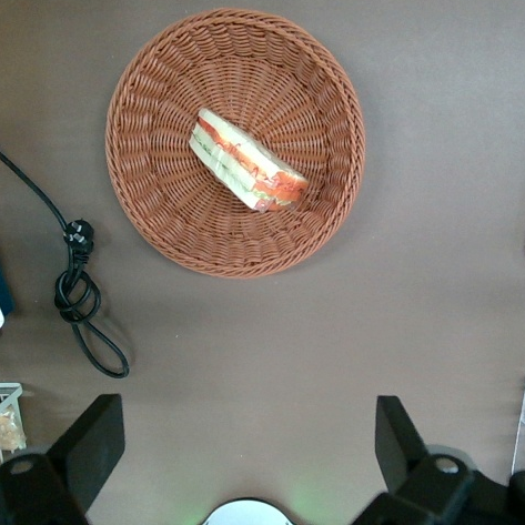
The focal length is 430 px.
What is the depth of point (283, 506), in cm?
67.4
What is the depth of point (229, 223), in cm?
55.0
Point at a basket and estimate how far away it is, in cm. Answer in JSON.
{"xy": [149, 203], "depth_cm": 52.3}
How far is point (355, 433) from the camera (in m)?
0.634
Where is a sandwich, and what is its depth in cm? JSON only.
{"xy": [246, 162], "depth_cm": 43.8}
